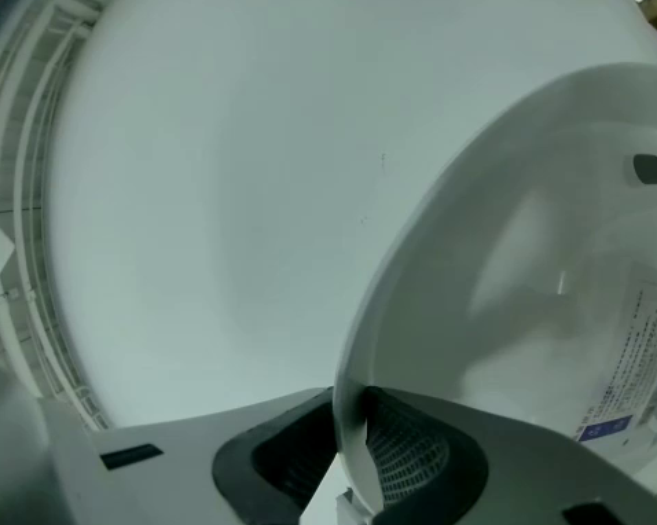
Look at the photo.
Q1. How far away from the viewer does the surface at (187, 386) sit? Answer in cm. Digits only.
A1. 36.7

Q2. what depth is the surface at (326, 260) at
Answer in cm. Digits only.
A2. 25.5

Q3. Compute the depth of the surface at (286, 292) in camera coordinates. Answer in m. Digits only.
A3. 0.274

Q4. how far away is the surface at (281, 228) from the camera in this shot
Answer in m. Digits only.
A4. 0.266

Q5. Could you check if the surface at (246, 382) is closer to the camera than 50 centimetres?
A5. Yes.

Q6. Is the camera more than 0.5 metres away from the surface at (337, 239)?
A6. No.

